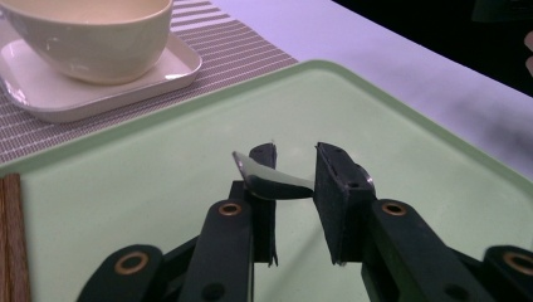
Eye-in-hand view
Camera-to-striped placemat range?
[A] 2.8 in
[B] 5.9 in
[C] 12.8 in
C

